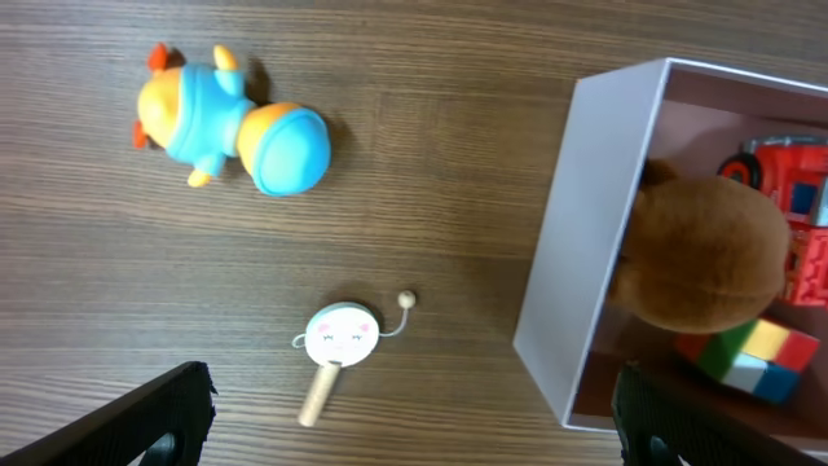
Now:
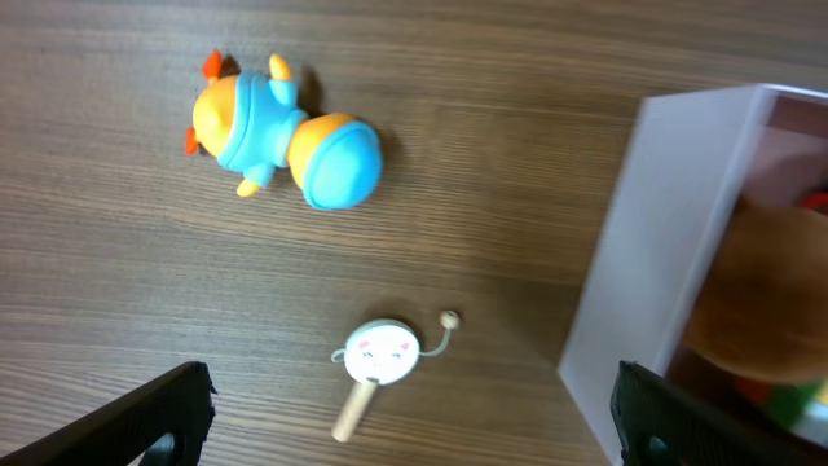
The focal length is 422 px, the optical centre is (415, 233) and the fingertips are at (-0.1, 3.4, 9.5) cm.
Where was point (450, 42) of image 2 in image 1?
[392, 31]
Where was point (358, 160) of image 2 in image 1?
[306, 146]
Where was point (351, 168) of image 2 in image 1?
[299, 154]
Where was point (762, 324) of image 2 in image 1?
[687, 280]
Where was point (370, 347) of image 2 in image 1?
[330, 330]
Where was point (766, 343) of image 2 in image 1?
[691, 298]
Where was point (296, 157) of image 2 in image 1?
[245, 145]
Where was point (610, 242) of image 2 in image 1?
[552, 217]
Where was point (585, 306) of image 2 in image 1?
[534, 279]
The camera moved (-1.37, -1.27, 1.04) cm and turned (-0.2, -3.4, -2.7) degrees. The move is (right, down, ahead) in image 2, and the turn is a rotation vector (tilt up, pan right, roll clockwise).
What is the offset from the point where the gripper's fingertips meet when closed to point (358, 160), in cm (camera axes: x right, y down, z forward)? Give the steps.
Match in image 1: (306, 146)
Lens distortion: small
Corrected for the turn = (306, 146) rotated by (0.2, 3.4, 2.7) degrees = (336, 141)
Disparity in x = 336 - 358 = -22 px
Pixels from centre = 336 - 415 = -79 px
Depth = (focal length * move right - pixels from centre * move ahead) / disparity = (422 * (-1.37) - (-79) * 1.04) / (-22) = (-578.14 - (-82.16)) / (-22) = -495.98 / (-22) = 22.5 cm
Right of the camera = (x - centre x) * depth / focal length = (358 - 415) * 22.5 / 422 = -3.0 cm
Down from the camera = (y - centre y) * depth / focal length = (160 - 233) * 22.5 / 422 = -3.9 cm
Offset = (right, down, depth) - fingertips = (-3.0, -3.9, 22.5) - (-0.1, 3.4, 9.5) = (-2.9, -7.3, 13.0) cm
Between the fingers? no
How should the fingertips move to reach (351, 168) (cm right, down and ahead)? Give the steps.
Match in image 1: (299, 154)
Lens distortion: small
Corrected for the turn = (299, 154) rotated by (0.2, 3.4, 2.7) degrees = (329, 149)
Disparity in x = 329 - 351 = -22 px
Pixels from centre = 329 - 415 = -86 px
Depth = (focal length * move right - pixels from centre * move ahead) / disparity = (422 * (-1.37) - (-86) * 1.04) / (-22) = (-578.14 - (-89.44)) / (-22) = -488.7 / (-22) = 22.2 cm
Right of the camera = (x - centre x) * depth / focal length = (351 - 415) * 22.2 / 422 = -3.4 cm
Down from the camera = (y - centre y) * depth / focal length = (168 - 233) * 22.2 / 422 = -3.4 cm
Offset = (right, down, depth) - fingertips = (-3.4, -3.4, 22.2) - (-0.1, 3.4, 9.5) = (-3.3, -6.8, 12.7) cm
Between the fingers? no
